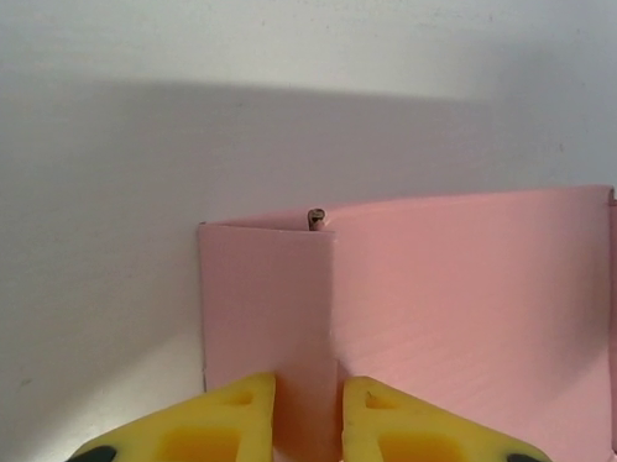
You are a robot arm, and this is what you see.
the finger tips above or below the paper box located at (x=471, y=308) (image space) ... Below
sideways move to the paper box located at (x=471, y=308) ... Right by 0.036 m
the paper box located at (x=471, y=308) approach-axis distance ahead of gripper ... 0.024 m
